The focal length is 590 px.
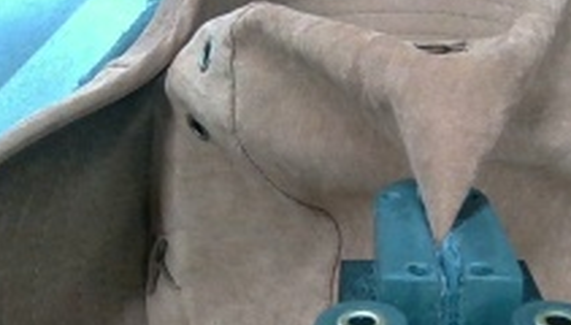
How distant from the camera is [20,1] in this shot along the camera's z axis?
1773mm

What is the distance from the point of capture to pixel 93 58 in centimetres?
157.7

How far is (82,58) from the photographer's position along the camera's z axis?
5.210 ft

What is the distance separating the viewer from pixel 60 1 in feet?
5.667
